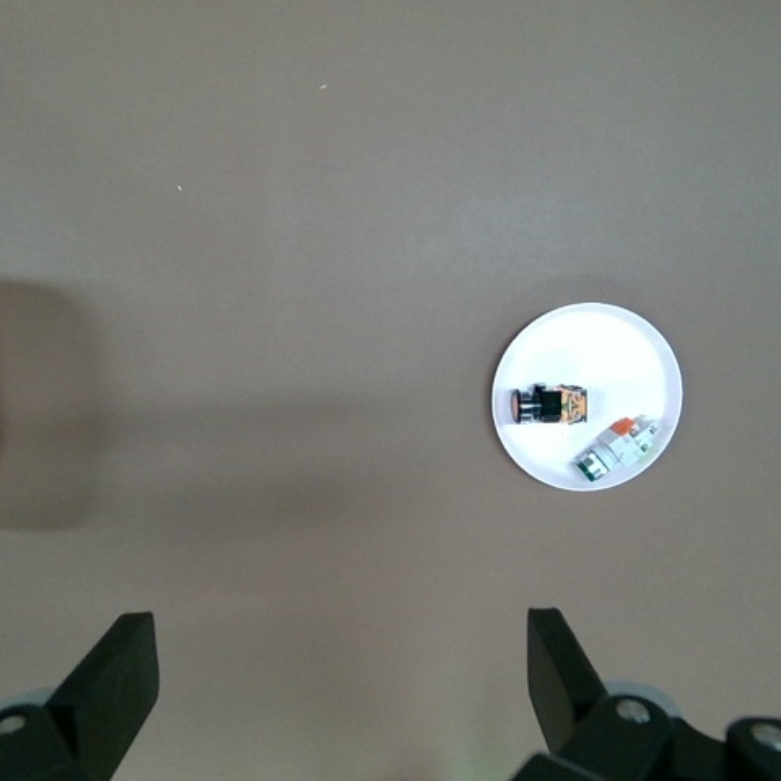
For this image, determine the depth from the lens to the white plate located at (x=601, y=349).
Roughly 61.9 cm.
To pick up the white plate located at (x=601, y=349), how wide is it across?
That'd be about 18.7 cm.
